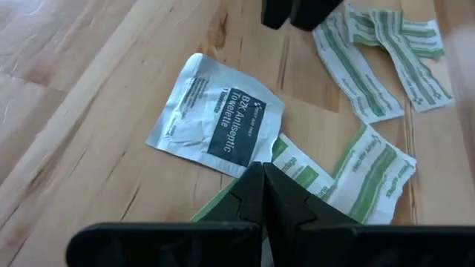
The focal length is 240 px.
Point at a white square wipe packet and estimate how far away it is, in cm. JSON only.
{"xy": [216, 118], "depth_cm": 11.3}
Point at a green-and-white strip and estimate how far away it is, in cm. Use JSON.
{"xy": [356, 174], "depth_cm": 11.9}
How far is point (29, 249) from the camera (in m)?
0.080
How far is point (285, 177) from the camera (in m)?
0.088
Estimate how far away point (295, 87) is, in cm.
13.4
